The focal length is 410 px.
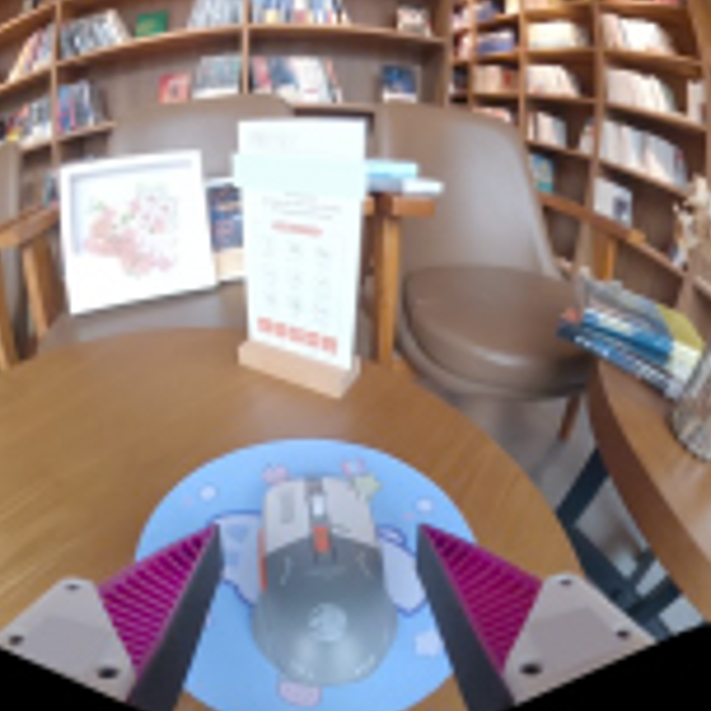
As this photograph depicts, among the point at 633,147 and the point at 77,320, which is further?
the point at 633,147

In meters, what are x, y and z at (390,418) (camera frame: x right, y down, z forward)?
(0.028, 0.050, 0.324)

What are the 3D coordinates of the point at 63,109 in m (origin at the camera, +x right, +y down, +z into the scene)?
(-1.235, -1.111, 1.173)

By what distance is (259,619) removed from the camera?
0.157 meters

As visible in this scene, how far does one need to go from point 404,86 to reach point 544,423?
155.2 centimetres

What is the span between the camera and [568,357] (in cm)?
62.9

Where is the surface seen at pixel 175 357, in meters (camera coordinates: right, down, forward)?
(-0.174, 0.001, 0.371)

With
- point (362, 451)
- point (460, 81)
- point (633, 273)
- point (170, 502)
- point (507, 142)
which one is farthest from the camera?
point (460, 81)

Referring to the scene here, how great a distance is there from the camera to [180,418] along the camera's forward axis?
0.990 feet

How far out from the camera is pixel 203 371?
0.356 meters

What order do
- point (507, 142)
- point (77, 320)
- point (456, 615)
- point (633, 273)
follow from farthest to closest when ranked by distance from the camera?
1. point (633, 273)
2. point (507, 142)
3. point (77, 320)
4. point (456, 615)

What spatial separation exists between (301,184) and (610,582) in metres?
0.826

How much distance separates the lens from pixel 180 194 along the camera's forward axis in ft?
2.264

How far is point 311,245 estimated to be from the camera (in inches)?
11.77

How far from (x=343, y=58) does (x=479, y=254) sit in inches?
53.56

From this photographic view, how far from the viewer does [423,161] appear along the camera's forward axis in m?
0.887

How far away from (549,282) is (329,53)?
4.951 feet

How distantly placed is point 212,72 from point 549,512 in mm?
1806

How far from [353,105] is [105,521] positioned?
1.802m

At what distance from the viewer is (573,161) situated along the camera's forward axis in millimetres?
2286

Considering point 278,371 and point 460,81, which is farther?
point 460,81

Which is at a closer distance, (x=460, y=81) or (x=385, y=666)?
(x=385, y=666)

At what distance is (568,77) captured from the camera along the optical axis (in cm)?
181.2
